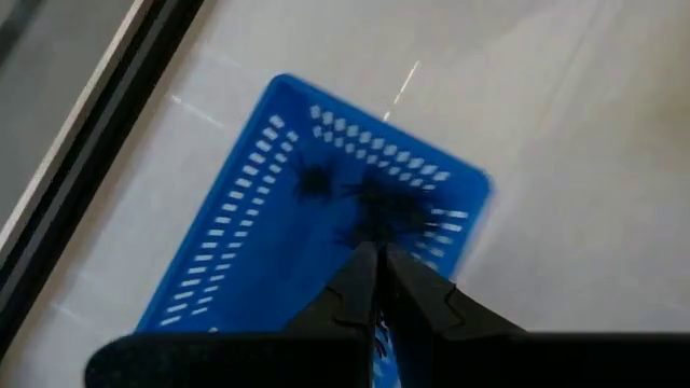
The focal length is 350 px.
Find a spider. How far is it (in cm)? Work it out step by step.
Location: (315, 176)
Opposite edges: (298, 177), (332, 177)
Apparent size = 332 - 298 = 34 px
Physical size: about 2.1 cm
Distance = focal length * physical size / apparent size = 350 * 2.1 / 34 = 21.6 cm
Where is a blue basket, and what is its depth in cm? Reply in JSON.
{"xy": [260, 257], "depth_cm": 20.9}
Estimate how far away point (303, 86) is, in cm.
16.0
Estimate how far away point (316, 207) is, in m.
0.210
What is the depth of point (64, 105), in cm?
101.9
